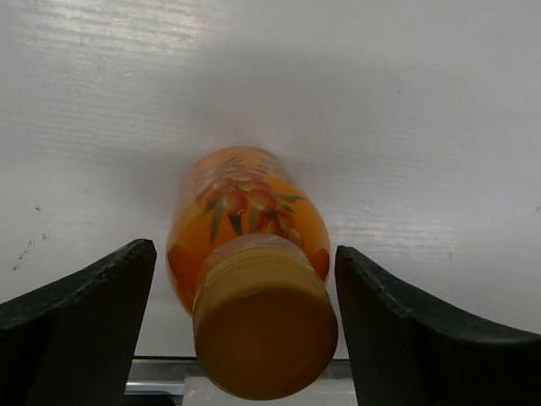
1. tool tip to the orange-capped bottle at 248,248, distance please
3.1 cm
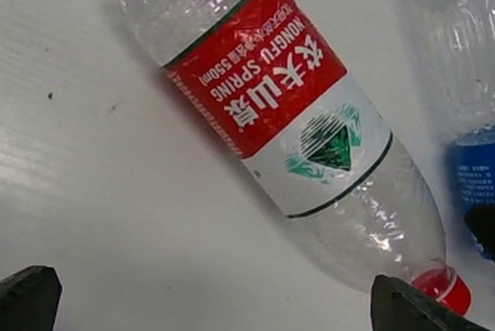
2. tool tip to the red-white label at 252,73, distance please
10.7 cm
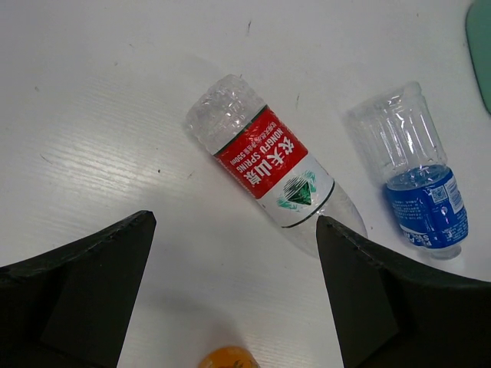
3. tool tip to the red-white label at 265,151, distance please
9.2 cm
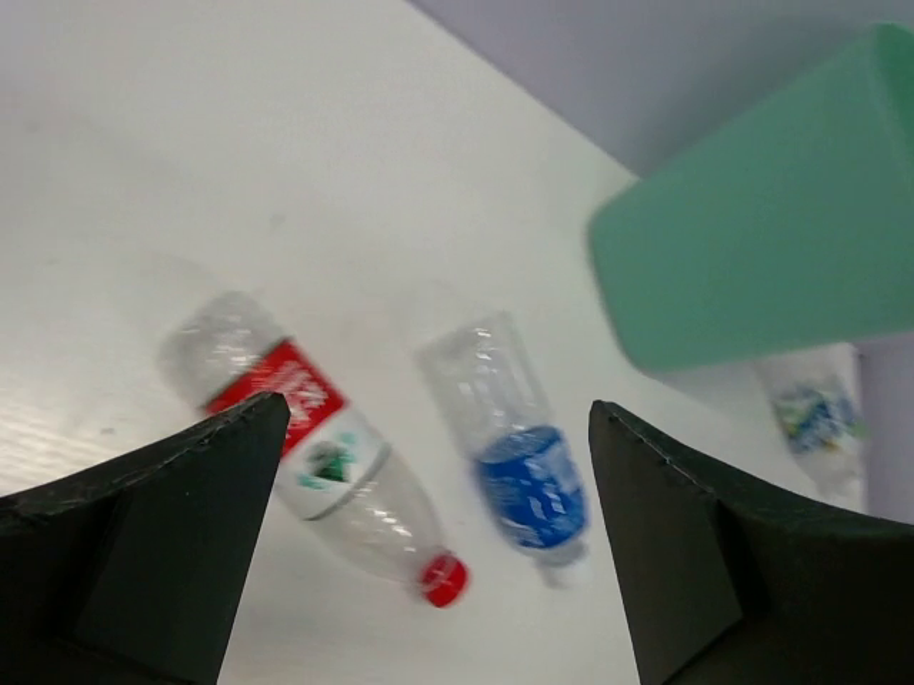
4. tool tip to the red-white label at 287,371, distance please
17.1 cm
